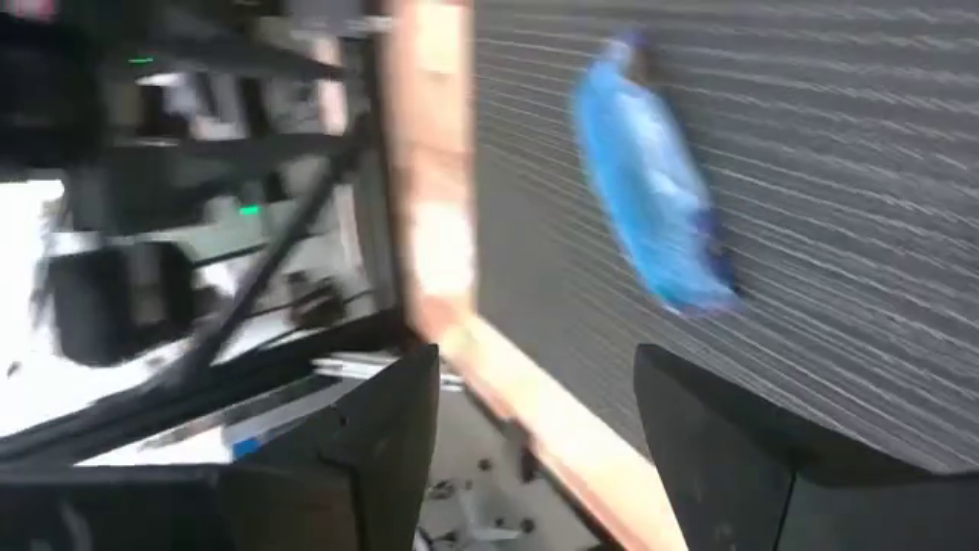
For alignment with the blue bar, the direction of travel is right.
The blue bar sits 202 millimetres from the camera.
